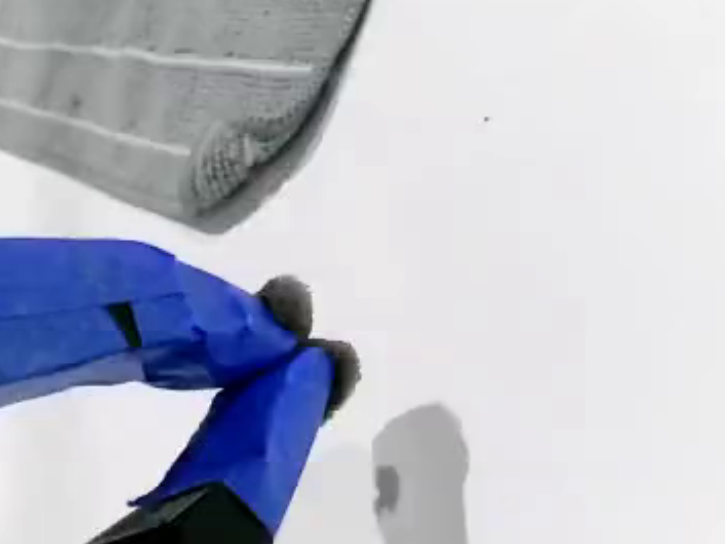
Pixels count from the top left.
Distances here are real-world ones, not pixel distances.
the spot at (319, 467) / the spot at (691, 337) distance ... 3.1 inches
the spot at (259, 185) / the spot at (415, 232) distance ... 2.4 inches
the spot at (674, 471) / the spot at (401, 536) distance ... 2.1 inches
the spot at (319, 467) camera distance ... 7.1 inches
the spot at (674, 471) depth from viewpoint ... 4.9 inches
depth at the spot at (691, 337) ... 5.1 inches
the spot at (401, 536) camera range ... 6.2 inches
